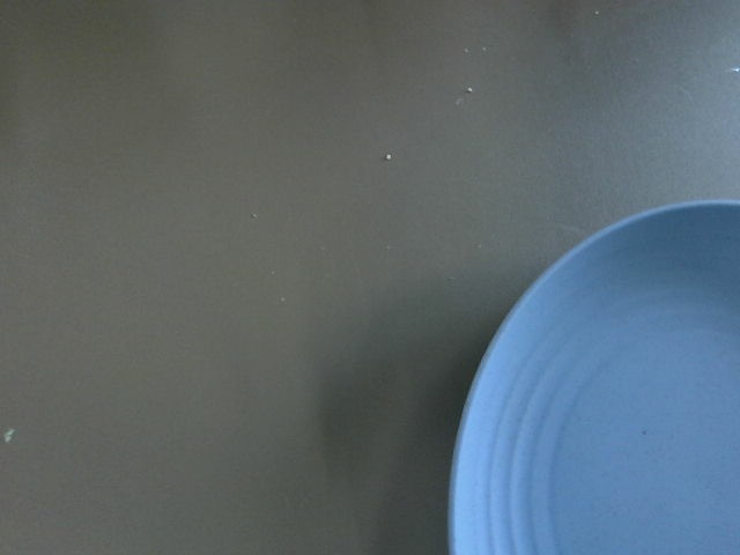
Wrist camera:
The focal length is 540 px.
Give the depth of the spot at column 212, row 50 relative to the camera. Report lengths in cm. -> ~22.5 centimeters.
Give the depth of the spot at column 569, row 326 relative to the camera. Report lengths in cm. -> ~20.6 centimeters.
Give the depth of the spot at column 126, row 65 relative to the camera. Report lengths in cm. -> ~21.9 centimeters.
